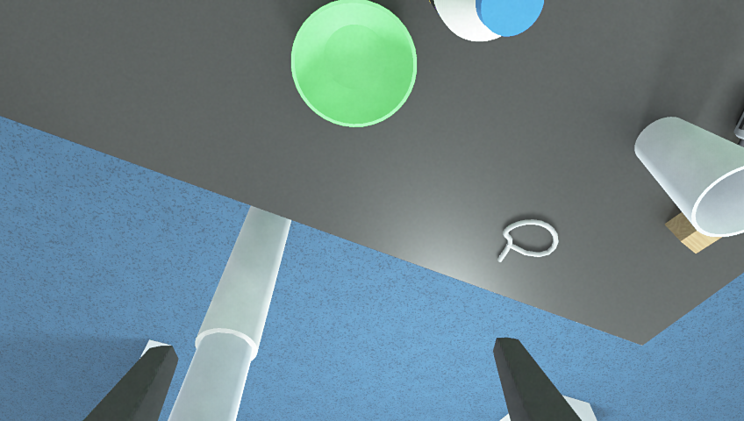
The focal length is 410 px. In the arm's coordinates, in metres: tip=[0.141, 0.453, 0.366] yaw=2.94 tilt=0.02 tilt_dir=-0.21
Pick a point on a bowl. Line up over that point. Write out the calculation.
Bowl: pixel (354, 62)
Spot straight below the gripper: (359, 52)
Offset right in the picture ≈ -0.005 m
Offset up in the picture ≈ -0.009 m
Picture right, in the arm's axes = (cos(yaw), sin(yaw)) = (cos(2.94), sin(2.94)) = (-0.980, 0.200)
Picture up, in the arm's axes = (-sin(yaw), cos(yaw)) = (-0.200, -0.980)
Move = offset right × picture right + offset up × picture up = -0.005 × (-0.980, 0.200) + (-0.009) × (-0.200, -0.980) = (0.007, 0.008) m
Target = tip + move = (0.141, 0.453) + (0.007, 0.008) = (0.148, 0.461) m
Length of the move = √(0.007² + 0.008²) = 0.011 m
Lined up already (within 0.02 m)? 0.011 < 0.02, so yes
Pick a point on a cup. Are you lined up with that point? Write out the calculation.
Cup: pixel (696, 171)
Spot straight below the gripper: (359, 52)
Offset right in the picture ≈ 0.282 m
Offset up in the picture ≈ -0.078 m
Picture right, in the arm's axes = (cos(yaw), sin(yaw)) = (cos(2.94), sin(2.94)) = (-0.980, 0.200)
Picture up, in the arm's axes = (-sin(yaw), cos(yaw)) = (-0.200, -0.980)
Move = offset right × picture right + offset up × picture up = 0.282 × (-0.980, 0.200) + (-0.078) × (-0.200, -0.980) = (-0.261, 0.133) m
Target = tip + move = (0.141, 0.453) + (-0.261, 0.133) = (-0.120, 0.586) m
Length of the move = √((-0.261)² + 0.133²) = 0.293 m
Lined up (within 0.02 m)? 0.293 ≥ 0.02, so no
